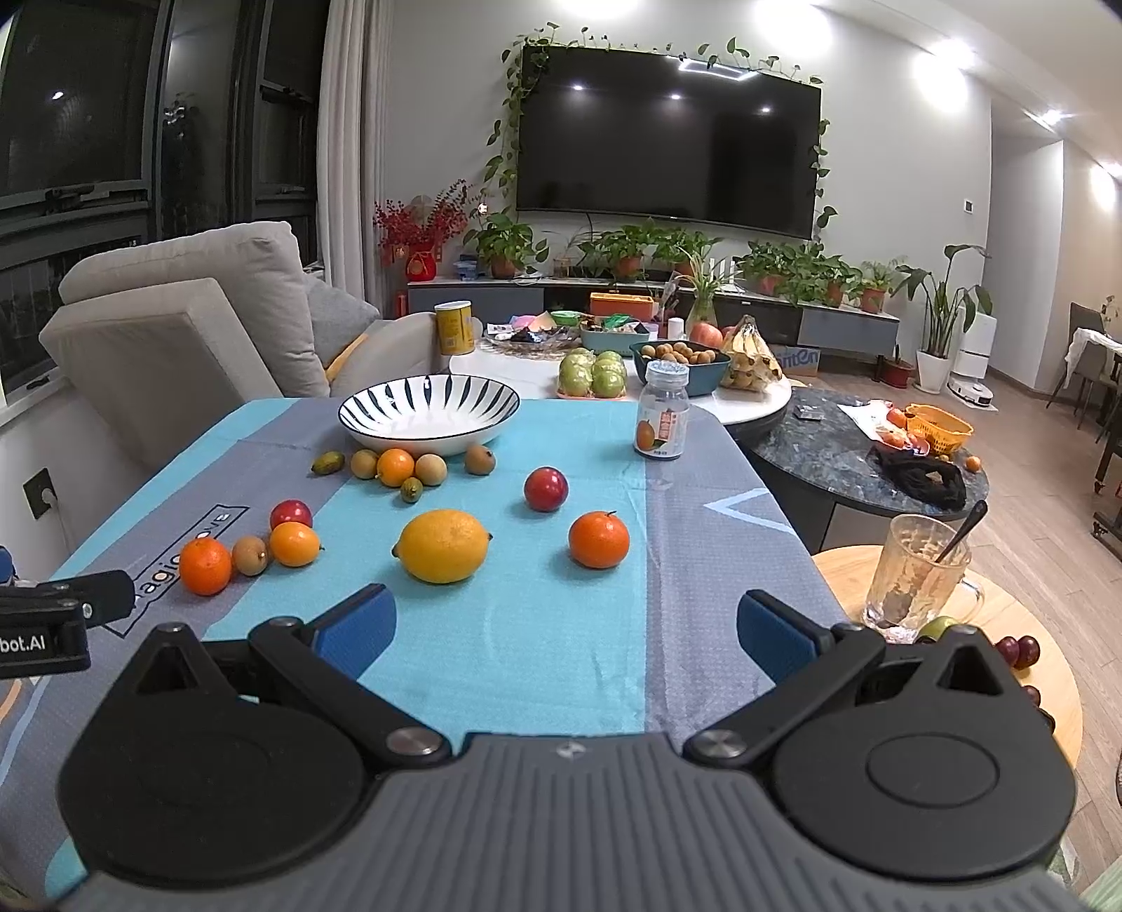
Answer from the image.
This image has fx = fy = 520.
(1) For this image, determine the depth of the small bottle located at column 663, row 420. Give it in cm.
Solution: 47.4 cm
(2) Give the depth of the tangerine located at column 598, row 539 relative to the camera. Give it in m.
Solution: 0.331 m
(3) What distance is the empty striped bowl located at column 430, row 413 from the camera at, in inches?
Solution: 22.0 in
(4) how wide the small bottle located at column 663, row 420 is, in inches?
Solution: 1.8 in
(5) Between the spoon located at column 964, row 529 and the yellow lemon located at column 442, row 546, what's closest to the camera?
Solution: the yellow lemon
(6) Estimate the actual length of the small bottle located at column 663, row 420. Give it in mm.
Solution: 92 mm
